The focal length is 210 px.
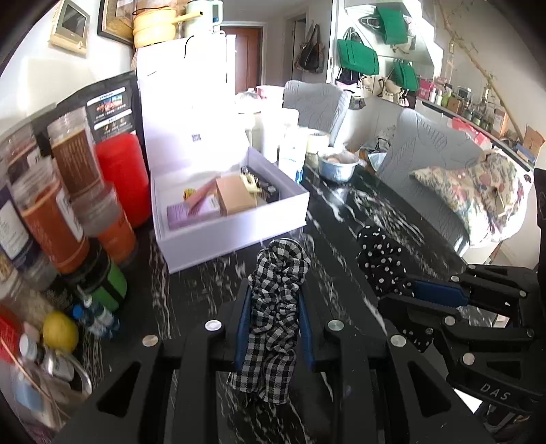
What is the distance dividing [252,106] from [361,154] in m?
1.79

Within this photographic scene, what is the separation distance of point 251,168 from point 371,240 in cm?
37.2

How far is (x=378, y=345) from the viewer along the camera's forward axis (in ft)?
0.22

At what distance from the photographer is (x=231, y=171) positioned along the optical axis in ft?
1.50

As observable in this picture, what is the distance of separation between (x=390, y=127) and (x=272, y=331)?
7.654 ft

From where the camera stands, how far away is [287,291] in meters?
0.10

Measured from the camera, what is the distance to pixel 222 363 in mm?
66

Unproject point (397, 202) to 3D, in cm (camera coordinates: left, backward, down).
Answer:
(-28.6, -41.3, -6.7)

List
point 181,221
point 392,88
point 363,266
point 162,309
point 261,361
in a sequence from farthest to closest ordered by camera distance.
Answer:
point 392,88
point 181,221
point 162,309
point 363,266
point 261,361

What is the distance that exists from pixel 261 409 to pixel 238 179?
0.34 meters

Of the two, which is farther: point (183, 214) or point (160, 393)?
point (183, 214)

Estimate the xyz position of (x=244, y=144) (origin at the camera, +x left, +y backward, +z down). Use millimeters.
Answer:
(62, -433, -192)

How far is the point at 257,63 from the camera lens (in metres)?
2.93

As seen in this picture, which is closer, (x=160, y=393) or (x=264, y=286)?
(x=160, y=393)

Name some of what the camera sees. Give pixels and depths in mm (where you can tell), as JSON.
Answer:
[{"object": "dotted scrunchie", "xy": [382, 262], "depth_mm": 121}, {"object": "black-and-white checked scrunchie", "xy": [274, 307], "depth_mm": 104}, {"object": "lemon", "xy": [59, 331]}, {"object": "red canister", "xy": [122, 177], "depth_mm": 252}, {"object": "black marble table", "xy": [342, 239], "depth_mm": 319}, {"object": "open white box", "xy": [235, 222], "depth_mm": 265}]

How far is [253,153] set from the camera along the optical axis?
1.409 ft

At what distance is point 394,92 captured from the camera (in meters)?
1.74

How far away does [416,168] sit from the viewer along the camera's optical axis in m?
0.52
